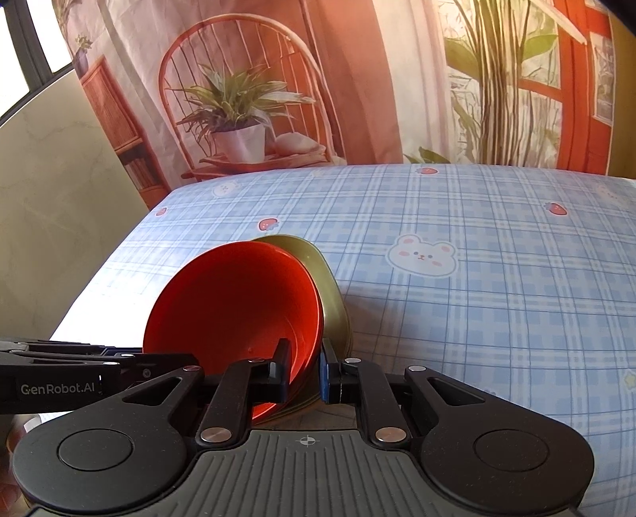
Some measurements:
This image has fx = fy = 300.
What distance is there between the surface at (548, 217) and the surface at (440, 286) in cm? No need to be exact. 18 centimetres.
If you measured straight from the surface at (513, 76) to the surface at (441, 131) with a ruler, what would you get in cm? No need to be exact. 17 centimetres.
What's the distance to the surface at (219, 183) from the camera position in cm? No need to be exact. 53 centimetres.
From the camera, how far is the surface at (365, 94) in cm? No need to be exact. 43 centimetres.
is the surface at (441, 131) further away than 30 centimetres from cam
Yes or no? Yes.
